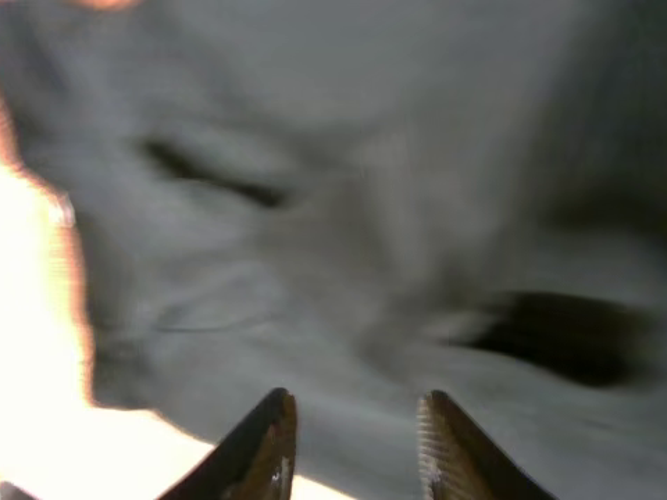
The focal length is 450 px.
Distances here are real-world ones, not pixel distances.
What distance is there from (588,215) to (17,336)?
0.534 m

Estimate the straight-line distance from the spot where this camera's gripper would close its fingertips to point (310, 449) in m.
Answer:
0.172

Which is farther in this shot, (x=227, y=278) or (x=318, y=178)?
(x=227, y=278)

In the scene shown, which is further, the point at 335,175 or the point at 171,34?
the point at 171,34

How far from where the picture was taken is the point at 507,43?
13.1 centimetres

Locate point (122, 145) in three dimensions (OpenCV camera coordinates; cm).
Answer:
(-10.6, -5.3, 23.3)

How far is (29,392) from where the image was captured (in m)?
0.507

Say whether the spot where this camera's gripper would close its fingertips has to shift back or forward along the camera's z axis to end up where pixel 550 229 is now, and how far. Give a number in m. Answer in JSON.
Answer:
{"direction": "forward", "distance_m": 0.045}

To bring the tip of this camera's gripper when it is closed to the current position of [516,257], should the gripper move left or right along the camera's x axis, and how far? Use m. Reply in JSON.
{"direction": "right", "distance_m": 0.057}

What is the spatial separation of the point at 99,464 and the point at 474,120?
0.484 meters

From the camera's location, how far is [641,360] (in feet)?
0.447

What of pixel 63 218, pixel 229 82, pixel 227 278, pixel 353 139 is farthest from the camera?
pixel 63 218

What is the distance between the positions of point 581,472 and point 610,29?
0.148 metres

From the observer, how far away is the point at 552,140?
0.433 feet

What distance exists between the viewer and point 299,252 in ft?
0.678

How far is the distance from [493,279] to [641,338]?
0.048m

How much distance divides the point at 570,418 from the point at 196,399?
0.230 m

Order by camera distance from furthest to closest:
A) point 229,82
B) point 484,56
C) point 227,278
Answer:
point 227,278 > point 229,82 > point 484,56

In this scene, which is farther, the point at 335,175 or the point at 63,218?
the point at 63,218

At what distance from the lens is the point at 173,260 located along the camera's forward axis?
9.53 inches

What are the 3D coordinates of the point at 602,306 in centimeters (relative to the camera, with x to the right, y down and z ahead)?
(8.5, 1.8, 13.8)

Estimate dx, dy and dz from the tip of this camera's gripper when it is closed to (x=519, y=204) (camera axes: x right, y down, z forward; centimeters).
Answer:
(5.6, -4.9, 4.9)

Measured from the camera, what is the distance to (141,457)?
38.8 centimetres

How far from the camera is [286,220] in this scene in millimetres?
205

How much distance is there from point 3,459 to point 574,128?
0.844 m

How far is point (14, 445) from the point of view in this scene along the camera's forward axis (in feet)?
2.010

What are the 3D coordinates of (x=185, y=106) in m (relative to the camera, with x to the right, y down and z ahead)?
(-0.069, -0.068, 0.214)
